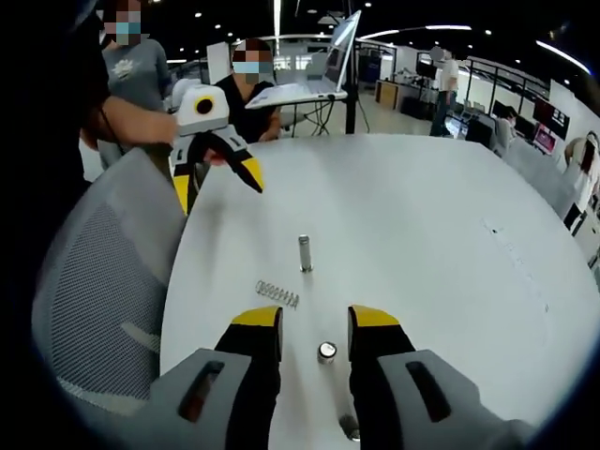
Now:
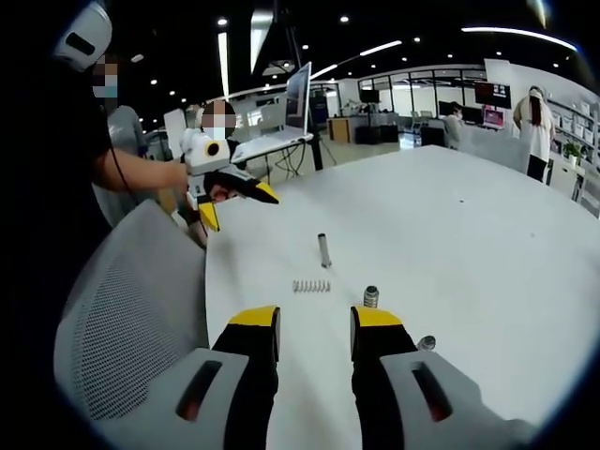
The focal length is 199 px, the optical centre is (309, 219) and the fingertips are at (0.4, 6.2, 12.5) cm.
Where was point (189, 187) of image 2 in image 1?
[172, 151]
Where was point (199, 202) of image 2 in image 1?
[176, 172]
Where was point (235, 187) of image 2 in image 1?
[225, 156]
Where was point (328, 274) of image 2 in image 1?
[302, 282]
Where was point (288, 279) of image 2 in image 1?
[255, 277]
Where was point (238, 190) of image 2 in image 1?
[227, 161]
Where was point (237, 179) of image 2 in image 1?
[228, 147]
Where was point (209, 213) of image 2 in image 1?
[181, 189]
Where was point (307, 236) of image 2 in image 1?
[298, 225]
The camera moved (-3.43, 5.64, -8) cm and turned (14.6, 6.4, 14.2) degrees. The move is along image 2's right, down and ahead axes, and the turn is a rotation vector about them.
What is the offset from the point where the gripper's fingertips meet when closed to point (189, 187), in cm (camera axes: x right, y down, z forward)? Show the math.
In image 1: (172, 151)
Lens distortion: too large to triangulate
Depth: about 27.3 cm
Right of the camera: about -19.0 cm
Down from the camera: about -5.1 cm
From the fingertips = (right, down, depth) - fingertips = (-19.0, -5.1, 27.3) - (0.4, 6.2, 12.5) = (-19.4, -11.3, 14.8) cm
Would closing now pinch that exact spot? no
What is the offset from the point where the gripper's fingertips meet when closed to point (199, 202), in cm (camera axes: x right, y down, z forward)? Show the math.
In image 1: (176, 172)
Lens distortion: too large to triangulate
Depth: about 25.8 cm
Right of the camera: about -16.1 cm
Down from the camera: about -2.6 cm
From the fingertips = (right, down, depth) - fingertips = (-16.1, -2.6, 25.8) - (0.4, 6.2, 12.5) = (-16.5, -8.8, 13.3) cm
Would closing now pinch that exact spot? no
